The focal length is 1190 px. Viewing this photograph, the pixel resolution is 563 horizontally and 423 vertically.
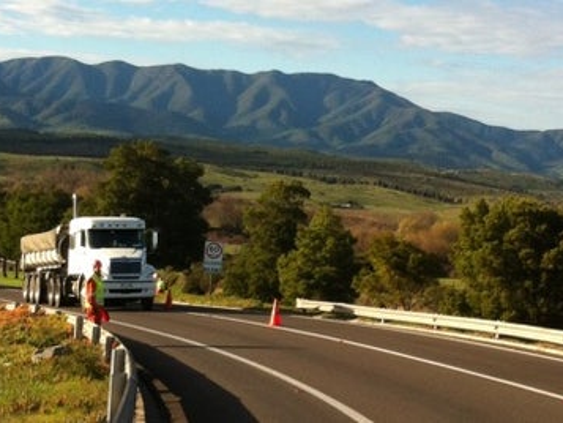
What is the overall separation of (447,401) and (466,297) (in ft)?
186

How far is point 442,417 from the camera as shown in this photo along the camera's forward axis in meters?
15.0

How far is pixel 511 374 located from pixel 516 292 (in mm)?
48823

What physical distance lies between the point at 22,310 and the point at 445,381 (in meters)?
19.3

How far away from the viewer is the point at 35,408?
48.1 ft

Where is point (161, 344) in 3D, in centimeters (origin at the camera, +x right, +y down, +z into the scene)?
(-267, 296, 2644)

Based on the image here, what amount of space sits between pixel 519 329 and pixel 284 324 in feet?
24.4

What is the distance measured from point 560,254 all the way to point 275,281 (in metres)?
19.1

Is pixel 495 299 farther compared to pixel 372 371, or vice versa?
pixel 495 299

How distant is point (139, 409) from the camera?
1426cm

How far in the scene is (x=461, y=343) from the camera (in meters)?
30.6

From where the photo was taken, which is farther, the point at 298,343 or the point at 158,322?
the point at 158,322

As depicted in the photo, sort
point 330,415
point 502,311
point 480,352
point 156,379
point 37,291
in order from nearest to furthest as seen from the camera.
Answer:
point 330,415, point 156,379, point 480,352, point 37,291, point 502,311

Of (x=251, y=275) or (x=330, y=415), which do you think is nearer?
(x=330, y=415)

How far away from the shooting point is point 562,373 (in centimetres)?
2254

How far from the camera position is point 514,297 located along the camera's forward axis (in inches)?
2720

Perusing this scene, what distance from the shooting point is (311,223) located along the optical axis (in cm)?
7634

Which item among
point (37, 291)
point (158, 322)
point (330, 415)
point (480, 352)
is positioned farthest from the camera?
point (37, 291)

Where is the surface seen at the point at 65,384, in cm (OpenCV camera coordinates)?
(-299, 239, 1644)

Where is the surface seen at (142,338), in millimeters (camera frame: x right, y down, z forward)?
(-3301, 3019, 28263)

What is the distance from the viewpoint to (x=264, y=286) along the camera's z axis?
78.6 m

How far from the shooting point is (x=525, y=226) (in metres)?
70.6

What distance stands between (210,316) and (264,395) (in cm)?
2242
